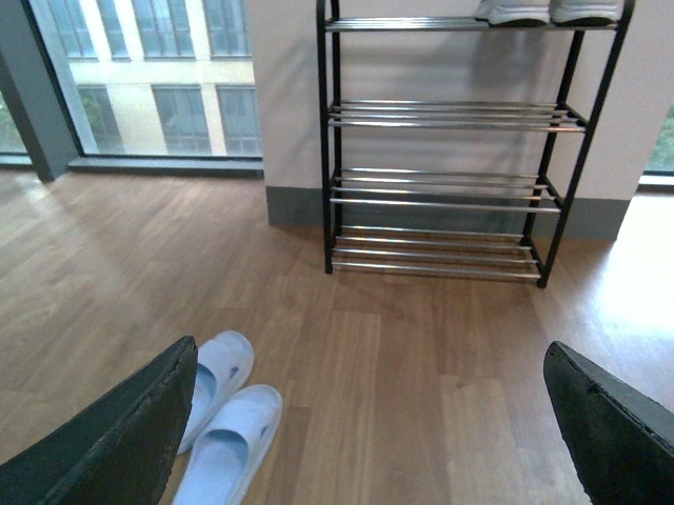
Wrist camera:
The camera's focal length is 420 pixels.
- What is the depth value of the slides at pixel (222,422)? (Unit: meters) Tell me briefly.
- The slides at pixel (222,422) sits 0.597 m from the camera.
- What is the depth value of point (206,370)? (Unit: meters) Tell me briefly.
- Point (206,370) sits 0.658 m from the camera.
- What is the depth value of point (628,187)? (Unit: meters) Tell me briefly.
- Point (628,187) sits 1.042 m from the camera.
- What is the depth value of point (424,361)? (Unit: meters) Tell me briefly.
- Point (424,361) sits 0.779 m from the camera.
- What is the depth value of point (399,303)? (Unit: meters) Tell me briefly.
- Point (399,303) sits 0.922 m from the camera.
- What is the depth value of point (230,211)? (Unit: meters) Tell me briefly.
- Point (230,211) sits 1.320 m from the camera.
